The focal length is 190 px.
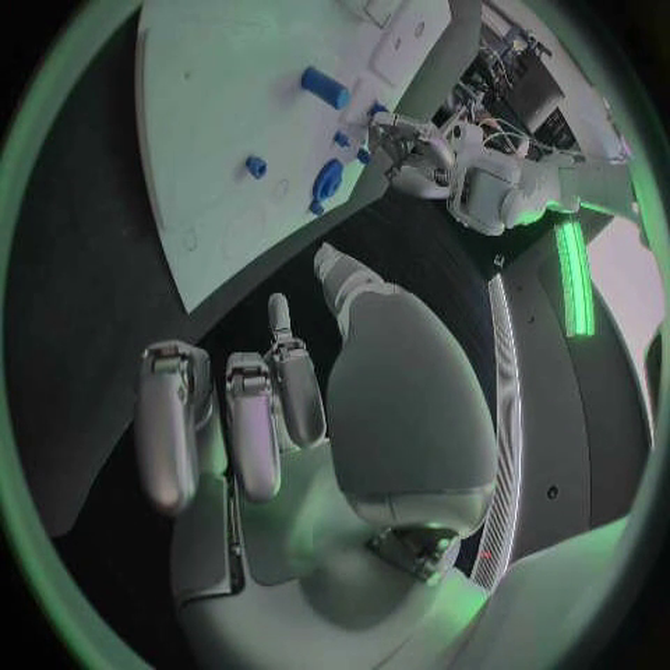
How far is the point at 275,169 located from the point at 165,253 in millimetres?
123

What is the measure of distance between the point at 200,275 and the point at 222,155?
0.11m

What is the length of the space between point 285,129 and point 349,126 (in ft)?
0.42

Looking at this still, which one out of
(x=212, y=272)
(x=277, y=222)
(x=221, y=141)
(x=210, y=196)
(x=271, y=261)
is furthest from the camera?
(x=271, y=261)

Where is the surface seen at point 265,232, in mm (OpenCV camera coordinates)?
(-86, -111, 233)

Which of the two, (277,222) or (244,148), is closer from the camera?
(244,148)

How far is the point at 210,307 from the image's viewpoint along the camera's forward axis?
239 millimetres

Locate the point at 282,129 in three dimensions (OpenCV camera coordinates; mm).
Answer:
(-40, -142, 123)

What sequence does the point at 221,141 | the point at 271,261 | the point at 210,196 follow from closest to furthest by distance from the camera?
the point at 221,141
the point at 210,196
the point at 271,261

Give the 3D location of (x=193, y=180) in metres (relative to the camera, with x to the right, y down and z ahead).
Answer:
(-0.091, -0.082, 0.090)

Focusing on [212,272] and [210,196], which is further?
[212,272]

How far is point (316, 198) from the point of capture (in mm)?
266

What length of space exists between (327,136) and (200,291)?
0.21 meters

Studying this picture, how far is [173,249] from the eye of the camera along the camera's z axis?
0.12 meters

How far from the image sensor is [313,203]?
0.28m

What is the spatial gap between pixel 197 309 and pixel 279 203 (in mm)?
154

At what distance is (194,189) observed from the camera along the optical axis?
96 millimetres

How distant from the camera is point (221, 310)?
0.27 m

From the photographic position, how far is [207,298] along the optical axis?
219mm

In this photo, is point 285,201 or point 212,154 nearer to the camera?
point 212,154

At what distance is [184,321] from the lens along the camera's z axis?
0.668 ft

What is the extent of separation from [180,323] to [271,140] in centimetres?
19.8

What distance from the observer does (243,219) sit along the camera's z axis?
17.7 centimetres
